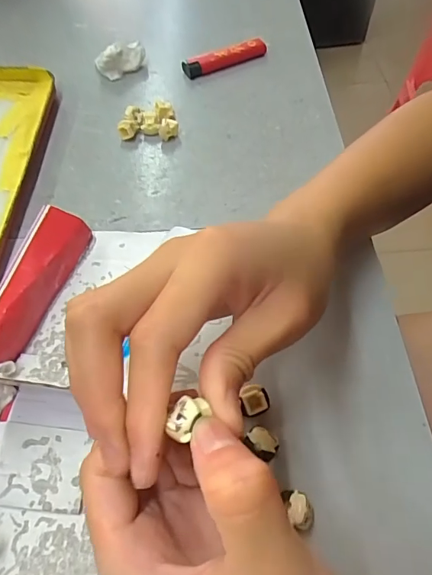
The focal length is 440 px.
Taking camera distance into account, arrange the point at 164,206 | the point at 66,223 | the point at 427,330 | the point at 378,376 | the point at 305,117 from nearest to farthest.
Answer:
1. the point at 378,376
2. the point at 66,223
3. the point at 164,206
4. the point at 305,117
5. the point at 427,330

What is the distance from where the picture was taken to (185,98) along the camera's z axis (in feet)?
1.239

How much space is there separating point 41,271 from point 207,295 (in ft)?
0.464

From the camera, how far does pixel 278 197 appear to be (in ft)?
1.028

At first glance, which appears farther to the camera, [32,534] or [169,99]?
[169,99]

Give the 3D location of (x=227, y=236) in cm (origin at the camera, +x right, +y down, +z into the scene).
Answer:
(0.4, -1.8, 15.5)

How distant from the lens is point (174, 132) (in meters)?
0.345

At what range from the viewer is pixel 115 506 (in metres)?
0.144

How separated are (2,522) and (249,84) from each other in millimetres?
360

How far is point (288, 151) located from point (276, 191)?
0.145 feet

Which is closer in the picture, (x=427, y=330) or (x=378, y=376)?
(x=378, y=376)

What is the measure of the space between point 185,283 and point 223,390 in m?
0.038

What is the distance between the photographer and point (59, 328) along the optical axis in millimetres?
257

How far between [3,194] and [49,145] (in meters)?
0.065

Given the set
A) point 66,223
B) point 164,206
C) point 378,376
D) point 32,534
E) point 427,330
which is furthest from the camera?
point 427,330

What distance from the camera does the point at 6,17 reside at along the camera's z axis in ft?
1.531

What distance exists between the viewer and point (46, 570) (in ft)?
0.629

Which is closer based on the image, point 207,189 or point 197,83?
point 207,189

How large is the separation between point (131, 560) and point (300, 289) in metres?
0.108

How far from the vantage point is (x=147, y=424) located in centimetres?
13.5

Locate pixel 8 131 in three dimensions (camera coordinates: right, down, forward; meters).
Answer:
(-0.163, -0.122, 0.342)

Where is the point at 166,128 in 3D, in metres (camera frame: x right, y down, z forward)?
(-0.039, -0.123, 0.338)

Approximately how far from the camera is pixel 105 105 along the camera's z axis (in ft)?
1.236
